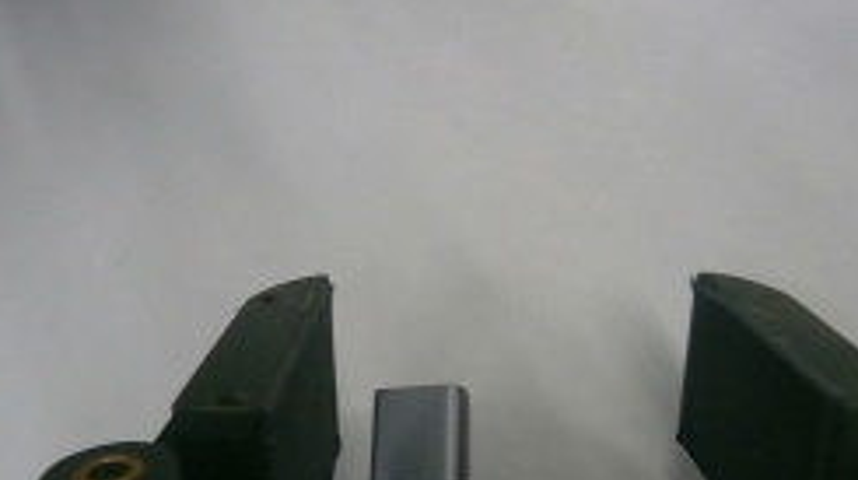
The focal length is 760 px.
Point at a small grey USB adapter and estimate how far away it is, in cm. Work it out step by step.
Location: (418, 436)
Opposite edges: (372, 474), (467, 474)
Size in pixels = 467 - 372 = 95 px
Actual size ≈ 1.4 cm
Distance = focal length · actual size / size in pixels = 760 · 1.4 / 95 = 11.2 cm
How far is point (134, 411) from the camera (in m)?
0.135
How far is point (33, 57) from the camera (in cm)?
17.6
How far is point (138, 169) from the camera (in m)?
0.156
